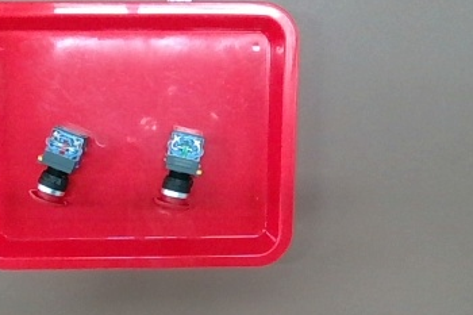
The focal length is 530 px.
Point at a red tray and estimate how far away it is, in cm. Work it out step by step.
Location: (118, 70)
Opposite edges: (123, 3), (123, 267)
Size in the image = 267 - 3 = 264 px
Real size ≈ 26.0 cm
Distance from the camera = focal length * real size / size in the image = 530 * 26.0 / 264 = 52.2 cm
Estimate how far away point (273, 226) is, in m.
0.55
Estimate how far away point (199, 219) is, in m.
0.56
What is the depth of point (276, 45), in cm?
51.8
